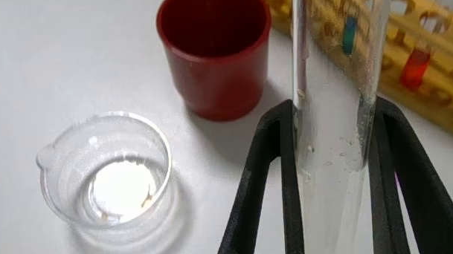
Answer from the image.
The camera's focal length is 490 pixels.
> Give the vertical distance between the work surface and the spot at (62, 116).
Approx. 0.000 m.
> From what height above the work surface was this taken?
Approx. 0.345 m.
